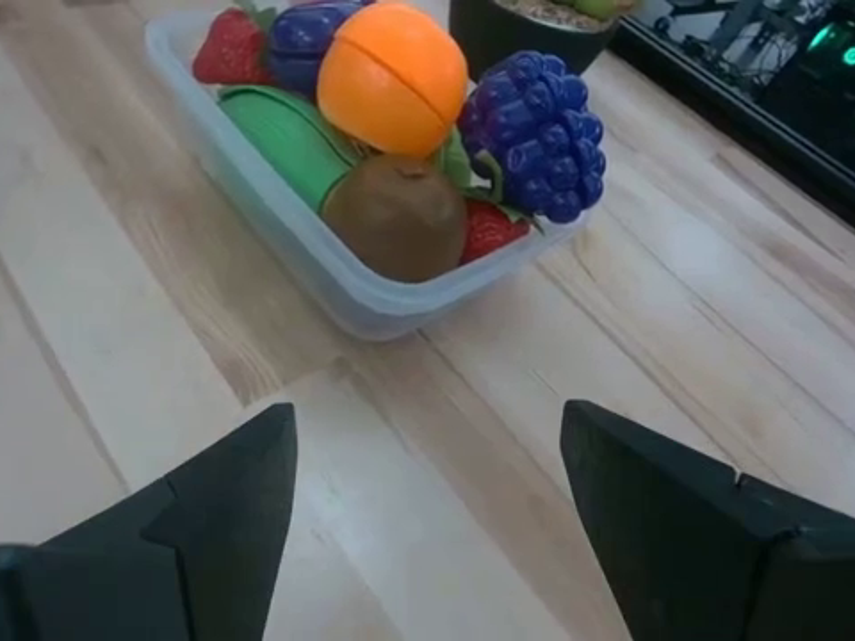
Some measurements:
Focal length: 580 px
> i need the depth for the red strawberry at [494, 230]
~209mm.
> The brown kiwi at [396, 203]: how wide?
~46mm.
> I'm wondering how far the red strawberry at [494, 230] is from the orange at [392, 73].
~64mm.
> Compute the depth of the orange at [392, 73] in camera coordinates.
~188mm.
